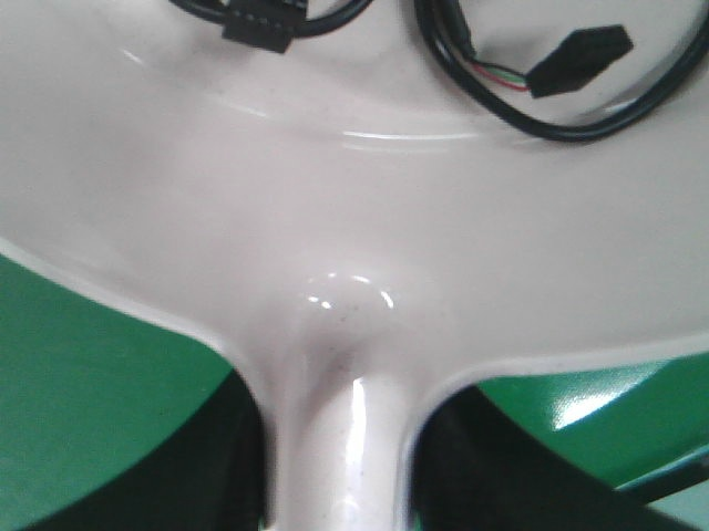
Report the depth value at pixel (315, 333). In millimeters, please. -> 122mm
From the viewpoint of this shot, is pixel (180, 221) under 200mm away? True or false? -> true
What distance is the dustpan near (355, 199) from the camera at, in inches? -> 5in
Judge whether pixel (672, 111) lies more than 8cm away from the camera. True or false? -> true
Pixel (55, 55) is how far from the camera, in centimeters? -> 12cm
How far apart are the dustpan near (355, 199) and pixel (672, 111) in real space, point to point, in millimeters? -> 75mm
